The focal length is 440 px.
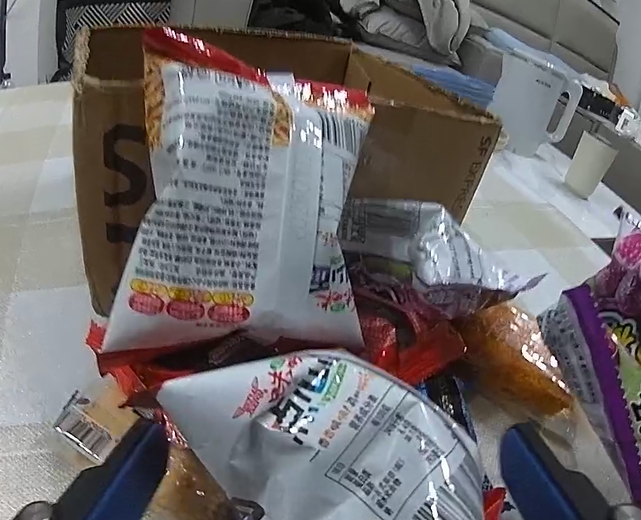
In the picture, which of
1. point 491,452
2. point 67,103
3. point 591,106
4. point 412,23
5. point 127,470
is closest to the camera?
point 127,470

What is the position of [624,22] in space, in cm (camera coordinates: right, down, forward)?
(273.8, -230.8, 284.5)

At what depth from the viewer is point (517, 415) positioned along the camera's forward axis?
0.197 metres

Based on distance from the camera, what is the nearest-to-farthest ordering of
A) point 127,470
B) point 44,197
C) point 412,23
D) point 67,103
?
point 127,470 < point 44,197 < point 67,103 < point 412,23

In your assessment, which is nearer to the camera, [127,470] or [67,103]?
[127,470]

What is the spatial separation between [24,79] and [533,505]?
211.7 cm

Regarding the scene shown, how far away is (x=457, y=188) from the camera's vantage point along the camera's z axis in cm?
19.5

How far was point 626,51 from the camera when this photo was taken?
2.934 meters

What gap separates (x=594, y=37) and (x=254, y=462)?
159.05 inches

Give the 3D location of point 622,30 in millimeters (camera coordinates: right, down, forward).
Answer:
(2728, -2238, 2895)

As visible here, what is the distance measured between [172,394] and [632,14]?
14.918 ft

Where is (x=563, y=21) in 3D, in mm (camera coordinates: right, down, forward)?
(1822, -1909, 2612)

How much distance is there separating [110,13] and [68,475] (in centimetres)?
236.7

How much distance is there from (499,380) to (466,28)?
2073 millimetres

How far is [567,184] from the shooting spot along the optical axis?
870mm

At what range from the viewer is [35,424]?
131 mm

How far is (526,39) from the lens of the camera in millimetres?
2558

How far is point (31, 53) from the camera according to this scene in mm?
1418

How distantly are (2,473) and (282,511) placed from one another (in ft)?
0.359

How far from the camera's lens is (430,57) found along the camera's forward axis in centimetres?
189.9

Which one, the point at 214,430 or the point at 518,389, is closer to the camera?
the point at 214,430

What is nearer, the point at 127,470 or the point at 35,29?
the point at 127,470

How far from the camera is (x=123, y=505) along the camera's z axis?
71 millimetres
